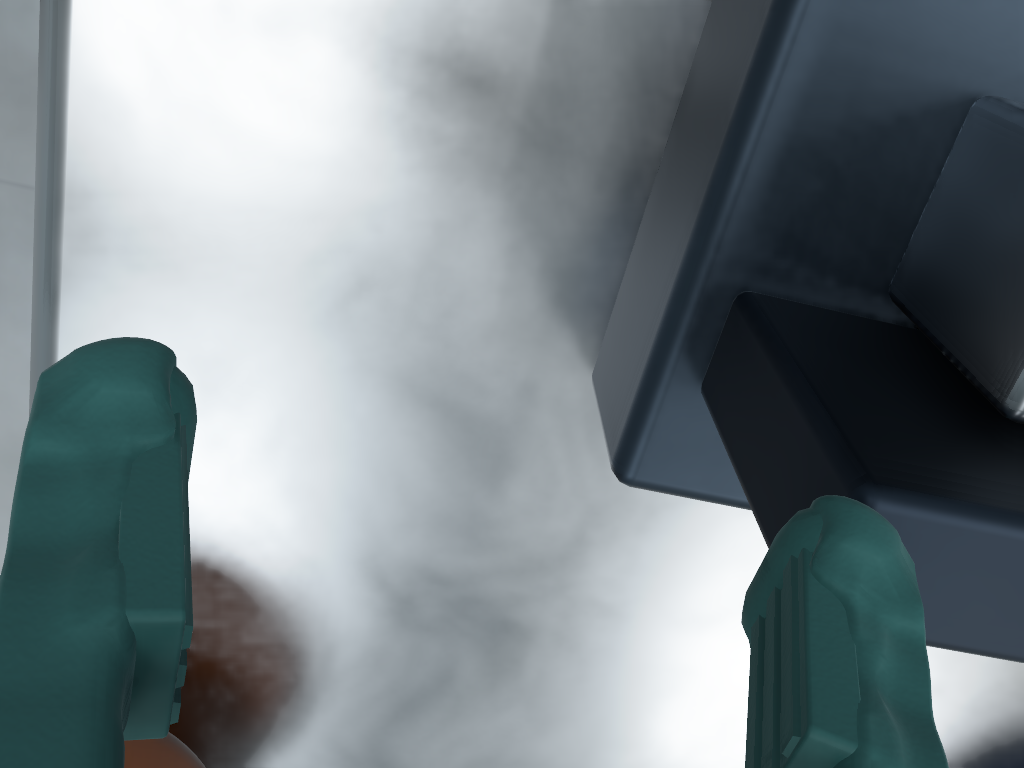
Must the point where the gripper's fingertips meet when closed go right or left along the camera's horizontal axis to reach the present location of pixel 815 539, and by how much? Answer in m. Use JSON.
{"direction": "right", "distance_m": 0.039}

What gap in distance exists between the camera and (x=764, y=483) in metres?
0.154

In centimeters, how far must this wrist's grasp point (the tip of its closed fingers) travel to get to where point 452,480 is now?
14.3

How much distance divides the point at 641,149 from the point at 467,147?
0.040m

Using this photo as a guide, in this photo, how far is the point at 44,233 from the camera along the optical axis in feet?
0.753

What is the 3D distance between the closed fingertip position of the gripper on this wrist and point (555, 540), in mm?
156

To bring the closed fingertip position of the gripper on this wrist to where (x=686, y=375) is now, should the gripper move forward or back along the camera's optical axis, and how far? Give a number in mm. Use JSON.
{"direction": "forward", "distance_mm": 72}

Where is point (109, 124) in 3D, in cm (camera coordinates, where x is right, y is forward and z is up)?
(-9.0, 21.7, 5.8)

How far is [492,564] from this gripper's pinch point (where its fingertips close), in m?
0.160

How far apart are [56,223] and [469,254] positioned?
0.317 ft

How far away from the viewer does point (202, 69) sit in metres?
0.212

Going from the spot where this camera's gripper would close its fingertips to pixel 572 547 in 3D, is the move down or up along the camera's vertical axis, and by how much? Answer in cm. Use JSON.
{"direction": "down", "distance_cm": 3.3}

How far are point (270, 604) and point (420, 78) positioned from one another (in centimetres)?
15.5

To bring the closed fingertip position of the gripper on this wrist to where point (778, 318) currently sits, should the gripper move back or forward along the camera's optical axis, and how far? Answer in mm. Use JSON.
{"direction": "forward", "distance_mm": 51}

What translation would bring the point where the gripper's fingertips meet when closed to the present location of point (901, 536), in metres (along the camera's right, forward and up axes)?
(0.054, 0.005, -0.007)

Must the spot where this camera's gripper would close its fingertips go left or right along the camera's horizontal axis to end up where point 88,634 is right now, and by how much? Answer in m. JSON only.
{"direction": "left", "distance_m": 0.031}

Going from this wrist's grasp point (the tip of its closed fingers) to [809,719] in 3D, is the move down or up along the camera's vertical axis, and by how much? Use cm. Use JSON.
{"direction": "down", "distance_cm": 1.8}

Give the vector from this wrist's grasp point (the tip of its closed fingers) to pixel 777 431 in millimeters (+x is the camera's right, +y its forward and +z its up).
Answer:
(44, 30, 6)

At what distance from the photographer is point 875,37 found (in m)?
0.165

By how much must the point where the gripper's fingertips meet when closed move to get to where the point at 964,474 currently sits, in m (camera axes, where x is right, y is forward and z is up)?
(0.065, 0.013, 0.001)
